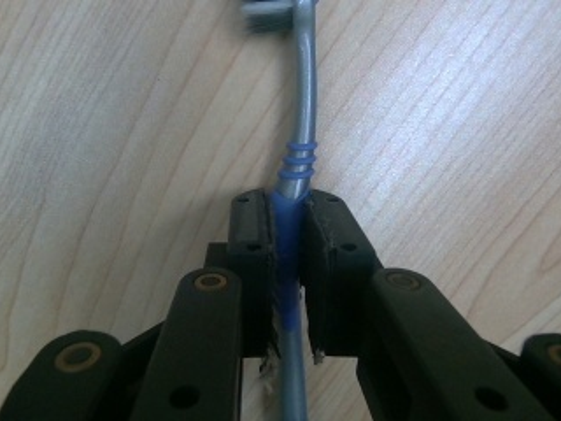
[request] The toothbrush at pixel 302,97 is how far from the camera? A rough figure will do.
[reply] About 9 cm
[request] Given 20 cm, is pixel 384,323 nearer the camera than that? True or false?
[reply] True
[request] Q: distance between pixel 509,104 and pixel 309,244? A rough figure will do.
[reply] About 7 cm
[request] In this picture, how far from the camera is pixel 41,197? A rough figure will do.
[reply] About 10 cm
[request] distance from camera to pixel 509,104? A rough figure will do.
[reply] About 11 cm
